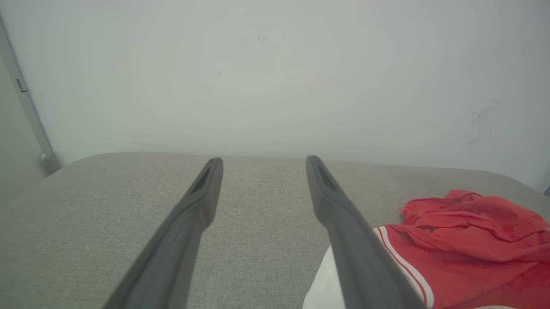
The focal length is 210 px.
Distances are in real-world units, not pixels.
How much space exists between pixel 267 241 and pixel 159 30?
0.559 meters

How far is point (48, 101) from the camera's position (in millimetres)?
587

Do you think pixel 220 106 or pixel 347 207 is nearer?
pixel 347 207

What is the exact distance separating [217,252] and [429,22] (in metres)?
0.729

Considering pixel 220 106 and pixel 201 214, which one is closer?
pixel 201 214

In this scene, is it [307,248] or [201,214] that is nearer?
[201,214]

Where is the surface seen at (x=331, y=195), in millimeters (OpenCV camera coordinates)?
(22, 18, 79)

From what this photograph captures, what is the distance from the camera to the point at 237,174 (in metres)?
0.413

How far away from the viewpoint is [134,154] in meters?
0.477

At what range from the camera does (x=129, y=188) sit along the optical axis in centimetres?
35.1

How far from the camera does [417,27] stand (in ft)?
1.784

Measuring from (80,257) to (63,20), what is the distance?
23.68 inches

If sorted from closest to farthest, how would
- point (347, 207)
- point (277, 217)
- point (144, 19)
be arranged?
1. point (347, 207)
2. point (277, 217)
3. point (144, 19)

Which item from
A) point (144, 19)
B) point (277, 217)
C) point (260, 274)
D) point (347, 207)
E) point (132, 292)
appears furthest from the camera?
point (144, 19)

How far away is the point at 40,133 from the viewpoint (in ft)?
2.019

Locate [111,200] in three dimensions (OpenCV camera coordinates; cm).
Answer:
(-25.3, 8.3, 32.2)

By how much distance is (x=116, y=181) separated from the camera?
0.369 metres

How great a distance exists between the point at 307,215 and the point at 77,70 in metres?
0.705

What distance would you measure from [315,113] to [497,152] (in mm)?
721

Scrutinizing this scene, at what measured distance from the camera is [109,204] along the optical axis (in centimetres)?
31.5

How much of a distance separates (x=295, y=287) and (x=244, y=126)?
19.11 inches

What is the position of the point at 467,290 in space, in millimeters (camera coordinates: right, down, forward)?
(194, 143, 195)

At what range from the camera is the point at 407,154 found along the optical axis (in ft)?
2.364
